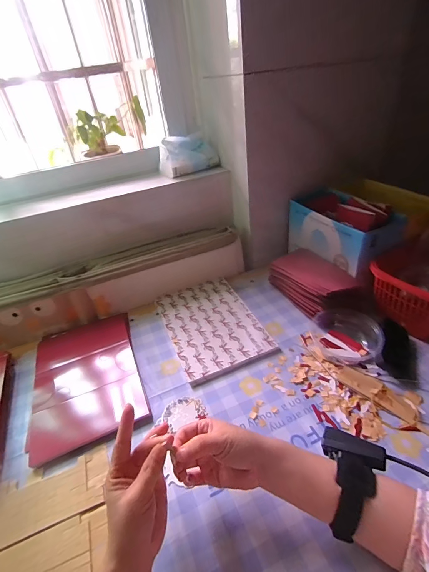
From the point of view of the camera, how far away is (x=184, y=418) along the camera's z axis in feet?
1.519

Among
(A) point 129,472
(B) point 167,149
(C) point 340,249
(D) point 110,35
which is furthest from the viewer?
(D) point 110,35

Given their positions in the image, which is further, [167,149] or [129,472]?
[167,149]

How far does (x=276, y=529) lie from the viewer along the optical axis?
0.341 metres

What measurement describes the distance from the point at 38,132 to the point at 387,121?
98.3 cm

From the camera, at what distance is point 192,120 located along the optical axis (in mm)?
766

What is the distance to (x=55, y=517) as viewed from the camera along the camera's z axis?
0.373 metres

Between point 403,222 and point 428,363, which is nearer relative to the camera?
point 428,363

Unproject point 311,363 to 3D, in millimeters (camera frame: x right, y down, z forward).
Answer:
(166, 131, 514)

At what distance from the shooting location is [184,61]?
2.288ft

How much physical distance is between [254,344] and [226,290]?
0.183m

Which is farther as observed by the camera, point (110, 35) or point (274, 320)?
point (110, 35)

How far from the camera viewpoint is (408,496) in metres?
0.295

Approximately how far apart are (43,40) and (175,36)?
0.422 metres

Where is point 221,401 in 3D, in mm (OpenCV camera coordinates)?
(12, 185, 482)

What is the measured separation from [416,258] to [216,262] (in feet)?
1.374

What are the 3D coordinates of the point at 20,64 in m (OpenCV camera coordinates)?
(-0.523, -0.596, 0.813)

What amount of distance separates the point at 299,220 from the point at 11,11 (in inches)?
34.82

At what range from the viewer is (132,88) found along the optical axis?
96.5cm

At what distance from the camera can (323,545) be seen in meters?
0.324

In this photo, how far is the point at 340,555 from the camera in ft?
1.032

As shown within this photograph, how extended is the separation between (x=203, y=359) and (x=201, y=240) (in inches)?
11.59

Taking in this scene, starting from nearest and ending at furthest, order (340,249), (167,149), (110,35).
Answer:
(340,249) → (167,149) → (110,35)
